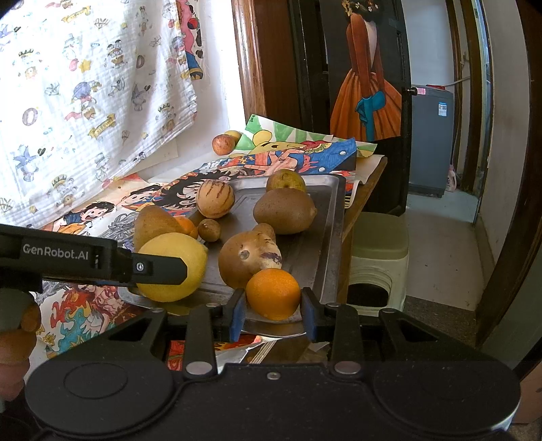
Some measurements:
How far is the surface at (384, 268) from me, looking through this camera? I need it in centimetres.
68.4 centimetres.
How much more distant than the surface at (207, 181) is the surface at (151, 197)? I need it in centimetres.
12.8 centimetres.
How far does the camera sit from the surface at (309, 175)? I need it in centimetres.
39.7 centimetres.
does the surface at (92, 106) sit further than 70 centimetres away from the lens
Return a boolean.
False
